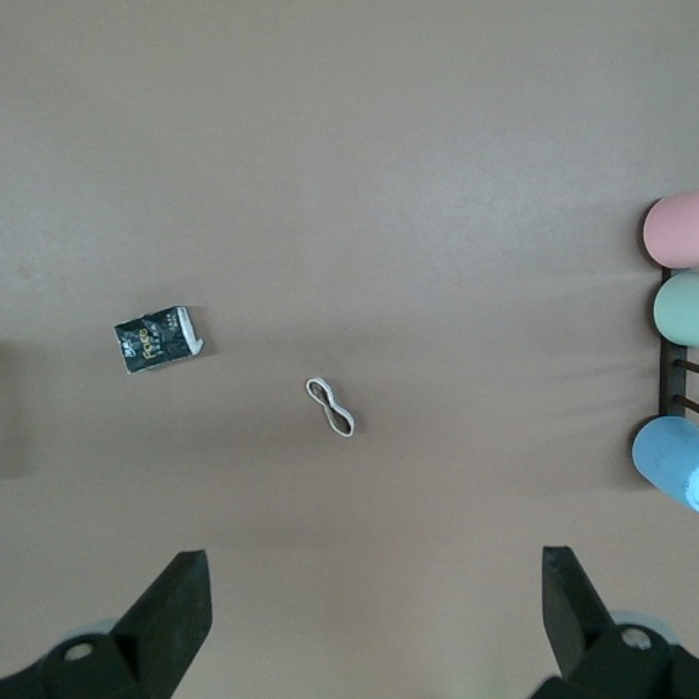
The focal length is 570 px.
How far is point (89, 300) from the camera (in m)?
0.608
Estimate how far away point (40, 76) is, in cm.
56.7
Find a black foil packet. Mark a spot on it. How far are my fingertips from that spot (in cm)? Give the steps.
Where the fingertips would meet: pixel (377, 557), depth ≈ 16.4 cm
Black foil packet: pixel (159, 340), depth ≈ 59.8 cm
Ahead = object depth - fingertip depth = 59.8 - 16.4 = 43.4 cm
Right of the fingertips ≈ -26.1 cm
Down from the fingertips ≈ -7.2 cm
Total distance = sqrt(ahead^2 + right^2 + down^2) = sqrt(43.4^2 + (-26.1)^2 + (-7.2)^2) = 51.2 cm
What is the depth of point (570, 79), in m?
0.570
